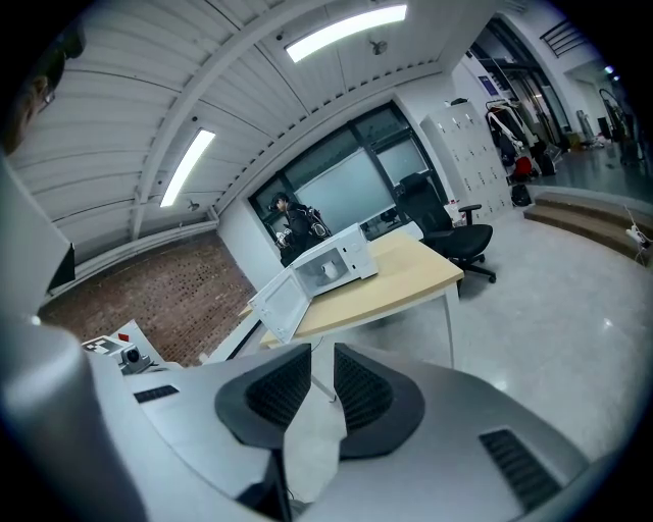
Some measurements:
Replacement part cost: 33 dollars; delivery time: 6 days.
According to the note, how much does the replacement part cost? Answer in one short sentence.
The replacement part costs 33 dollars.
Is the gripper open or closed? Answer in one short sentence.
The gripper is open.
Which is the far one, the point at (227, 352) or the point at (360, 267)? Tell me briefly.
the point at (227, 352)
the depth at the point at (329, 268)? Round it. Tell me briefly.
94 centimeters or so.
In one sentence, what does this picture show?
A wide-angle view of a bright indoor room shows a white microwave with its door open on a table, an office chair, lockers and a person in dark clothes in the background.
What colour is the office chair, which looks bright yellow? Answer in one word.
Black
